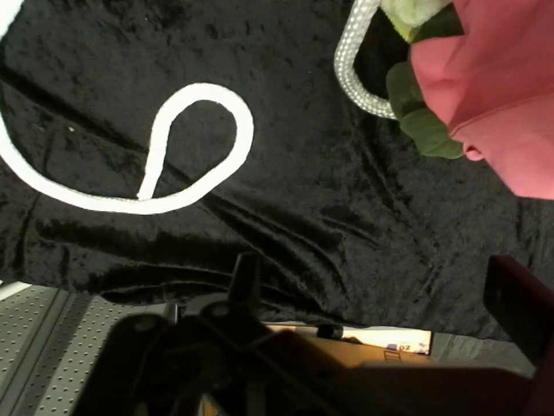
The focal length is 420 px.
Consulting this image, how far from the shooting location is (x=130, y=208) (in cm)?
40.7

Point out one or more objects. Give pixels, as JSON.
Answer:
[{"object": "curled white rope", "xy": [85, 200]}]

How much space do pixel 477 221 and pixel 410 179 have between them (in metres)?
0.080

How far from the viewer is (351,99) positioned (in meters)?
0.325

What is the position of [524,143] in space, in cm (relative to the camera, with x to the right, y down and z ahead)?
(12.5, -3.3, 20.9)

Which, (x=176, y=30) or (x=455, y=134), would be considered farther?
(x=176, y=30)

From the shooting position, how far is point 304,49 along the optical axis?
33.4cm

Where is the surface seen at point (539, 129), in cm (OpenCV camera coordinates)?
(12.8, -3.8, 20.1)

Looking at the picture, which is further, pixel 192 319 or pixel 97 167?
pixel 97 167

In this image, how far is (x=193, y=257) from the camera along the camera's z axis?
1.385ft

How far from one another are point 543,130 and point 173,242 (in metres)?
0.333

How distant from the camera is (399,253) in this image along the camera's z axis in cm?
42.3

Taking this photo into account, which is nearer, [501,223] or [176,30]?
[176,30]

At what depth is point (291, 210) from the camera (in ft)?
1.332

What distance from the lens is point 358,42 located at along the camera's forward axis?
0.890 feet

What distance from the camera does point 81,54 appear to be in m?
0.349

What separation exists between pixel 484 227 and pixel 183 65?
0.310m

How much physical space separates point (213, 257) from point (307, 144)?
0.480ft
